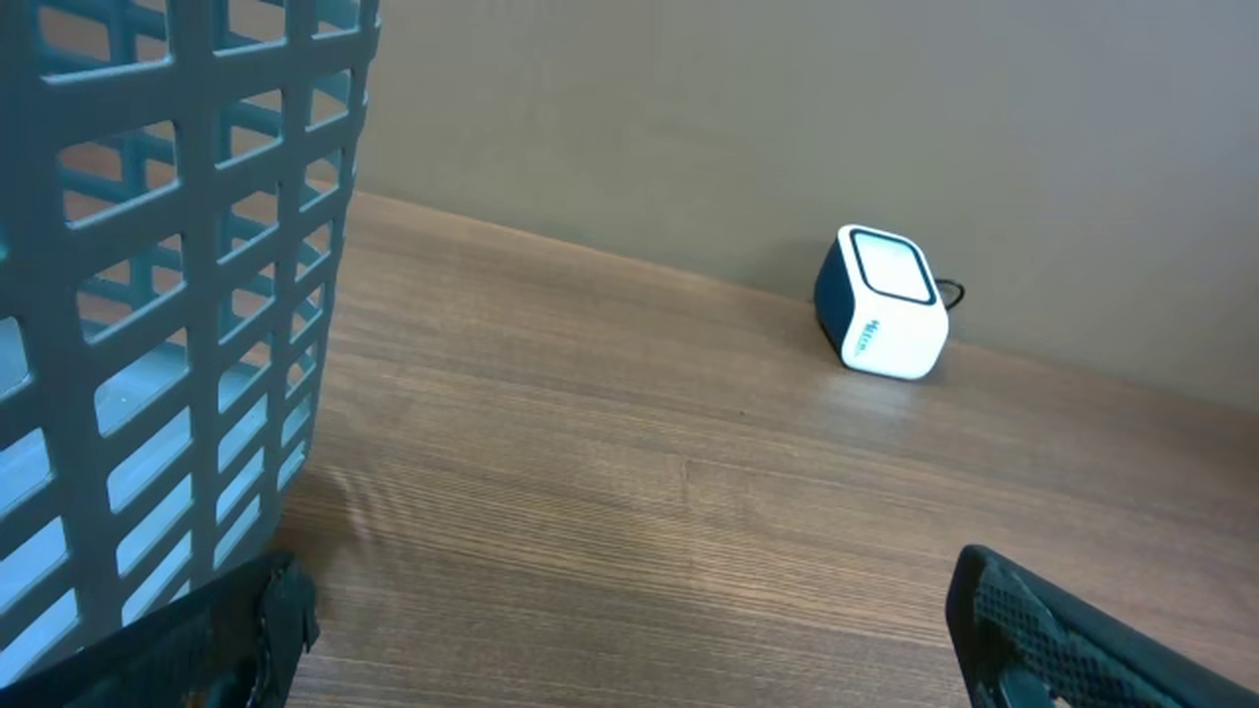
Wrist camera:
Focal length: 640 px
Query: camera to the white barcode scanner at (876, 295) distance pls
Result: Depth: 52.4 centimetres.
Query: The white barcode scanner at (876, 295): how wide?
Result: It's about 11.4 centimetres across.
